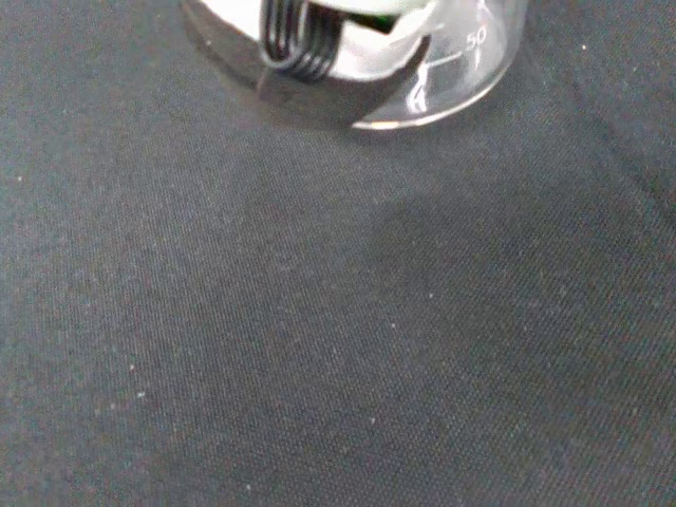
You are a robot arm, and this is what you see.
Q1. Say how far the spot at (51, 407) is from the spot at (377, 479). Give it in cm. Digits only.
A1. 6.6

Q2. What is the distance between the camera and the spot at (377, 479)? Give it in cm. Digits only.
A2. 11.5

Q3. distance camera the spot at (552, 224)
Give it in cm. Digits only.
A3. 14.0

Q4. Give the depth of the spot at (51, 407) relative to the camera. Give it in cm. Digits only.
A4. 12.9

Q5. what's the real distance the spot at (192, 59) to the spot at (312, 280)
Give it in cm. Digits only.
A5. 8.2

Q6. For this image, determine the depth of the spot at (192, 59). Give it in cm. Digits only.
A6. 18.2

